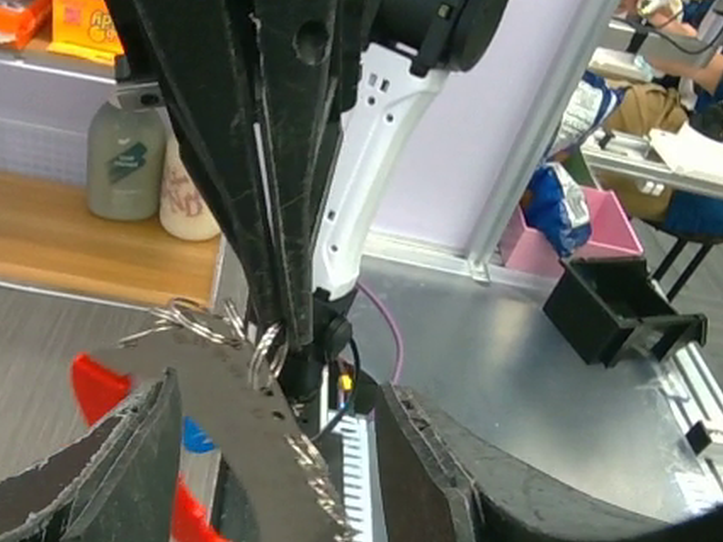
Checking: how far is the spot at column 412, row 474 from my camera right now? 105 mm.
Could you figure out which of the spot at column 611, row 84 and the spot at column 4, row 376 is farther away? The spot at column 611, row 84.
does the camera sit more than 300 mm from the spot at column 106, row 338 Yes.
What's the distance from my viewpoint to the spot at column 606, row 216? 1027 mm.
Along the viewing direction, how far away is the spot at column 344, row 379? 686 mm.
